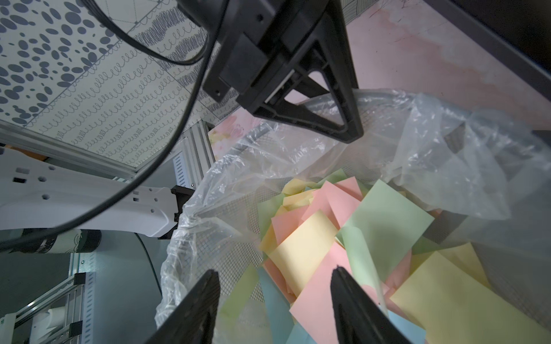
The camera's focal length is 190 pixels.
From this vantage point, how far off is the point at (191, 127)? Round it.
That's 61 cm.
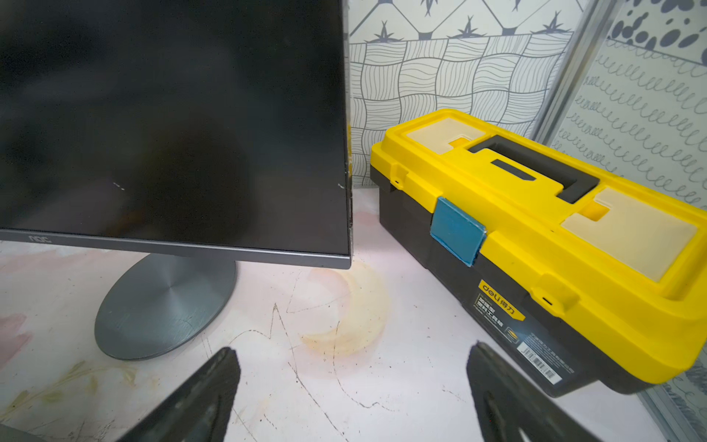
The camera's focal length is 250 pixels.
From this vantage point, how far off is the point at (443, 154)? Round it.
That's 31 cm.
